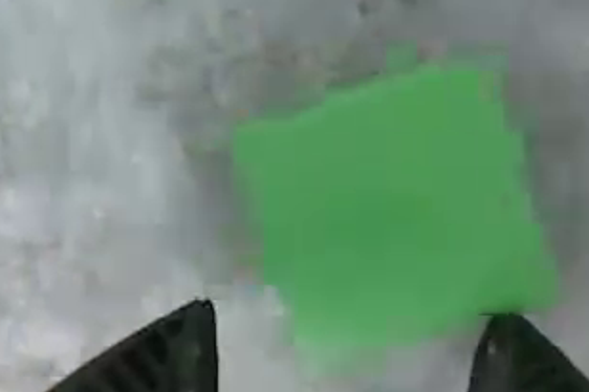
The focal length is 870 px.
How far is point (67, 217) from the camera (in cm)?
13.4
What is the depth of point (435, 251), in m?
0.12
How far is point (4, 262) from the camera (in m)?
0.14
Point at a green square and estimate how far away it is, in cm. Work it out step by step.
Location: (389, 203)
Opposite edges: (256, 254), (523, 174)
Apparent size = √((523 - 256)² + (254 - 174)²) = 279 px
True size ≈ 3.9 cm
Depth = focal length · true size / apparent size = 870 · 3.9 / 279 = 12.2 cm
